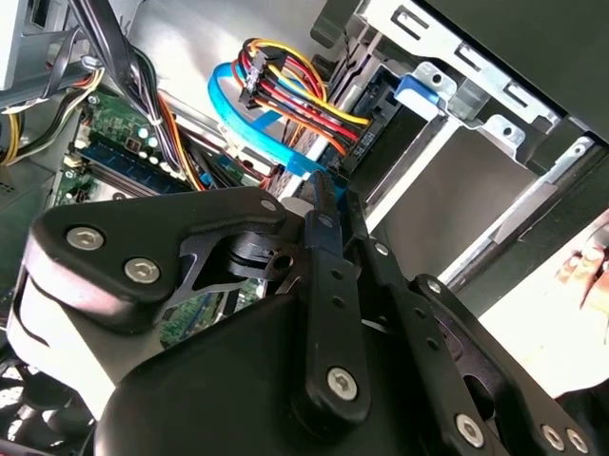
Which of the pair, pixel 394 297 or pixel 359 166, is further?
pixel 359 166

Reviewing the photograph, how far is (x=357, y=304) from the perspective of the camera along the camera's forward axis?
87 millimetres

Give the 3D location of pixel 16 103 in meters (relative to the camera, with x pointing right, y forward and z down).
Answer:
(-0.156, 0.202, -0.066)

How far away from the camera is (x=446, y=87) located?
137 mm

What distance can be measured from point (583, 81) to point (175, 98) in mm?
267

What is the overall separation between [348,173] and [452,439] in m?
0.112

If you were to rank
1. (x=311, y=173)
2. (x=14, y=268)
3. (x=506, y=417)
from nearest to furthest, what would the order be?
(x=506, y=417) < (x=311, y=173) < (x=14, y=268)

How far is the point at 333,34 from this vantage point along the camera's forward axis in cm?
12.0

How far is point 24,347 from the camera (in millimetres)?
82

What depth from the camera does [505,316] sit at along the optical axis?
1.319 ft

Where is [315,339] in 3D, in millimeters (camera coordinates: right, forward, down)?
(2, 71, 22)

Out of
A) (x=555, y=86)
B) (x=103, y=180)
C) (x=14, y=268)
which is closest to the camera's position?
(x=555, y=86)

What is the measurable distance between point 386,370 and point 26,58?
23.7 cm

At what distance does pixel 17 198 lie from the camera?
0.288 meters

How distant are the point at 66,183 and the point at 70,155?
0.038 metres

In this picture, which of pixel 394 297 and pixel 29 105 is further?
pixel 29 105

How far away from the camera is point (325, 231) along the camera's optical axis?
0.118m

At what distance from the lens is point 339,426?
60mm

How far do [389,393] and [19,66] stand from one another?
0.783 feet

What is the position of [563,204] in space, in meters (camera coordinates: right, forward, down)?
(0.099, 0.142, -0.008)

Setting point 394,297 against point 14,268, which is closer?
point 394,297

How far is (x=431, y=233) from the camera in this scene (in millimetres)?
234

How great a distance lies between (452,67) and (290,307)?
105 mm
